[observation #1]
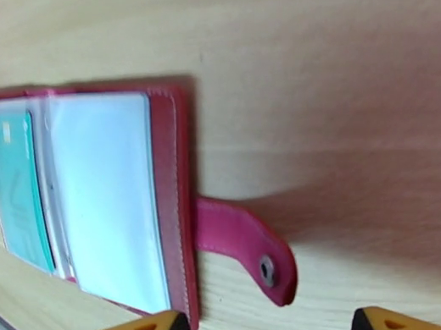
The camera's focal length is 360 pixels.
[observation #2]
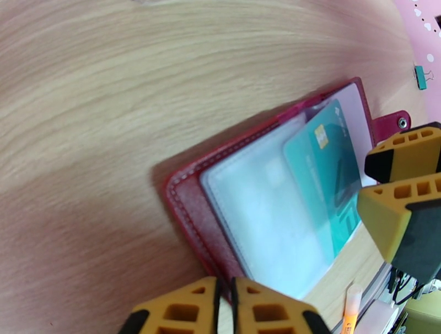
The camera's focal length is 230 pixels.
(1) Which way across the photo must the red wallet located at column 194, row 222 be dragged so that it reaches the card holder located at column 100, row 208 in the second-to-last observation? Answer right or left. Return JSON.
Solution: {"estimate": "left"}
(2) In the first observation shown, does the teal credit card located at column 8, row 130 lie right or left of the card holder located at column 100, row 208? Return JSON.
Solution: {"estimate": "left"}
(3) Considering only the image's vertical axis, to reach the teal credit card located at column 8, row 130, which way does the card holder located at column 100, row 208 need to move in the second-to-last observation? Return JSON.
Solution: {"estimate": "up"}
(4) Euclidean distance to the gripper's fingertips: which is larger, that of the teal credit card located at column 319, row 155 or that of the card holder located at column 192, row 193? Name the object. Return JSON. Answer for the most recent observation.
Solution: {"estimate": "teal credit card"}
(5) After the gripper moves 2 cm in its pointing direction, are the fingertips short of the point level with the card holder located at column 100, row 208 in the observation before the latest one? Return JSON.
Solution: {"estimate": true}
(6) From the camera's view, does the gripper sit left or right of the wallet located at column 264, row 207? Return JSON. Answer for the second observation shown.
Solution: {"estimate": "left"}
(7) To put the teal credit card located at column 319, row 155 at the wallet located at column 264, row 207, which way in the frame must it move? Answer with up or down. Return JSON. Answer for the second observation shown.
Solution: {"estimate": "down"}
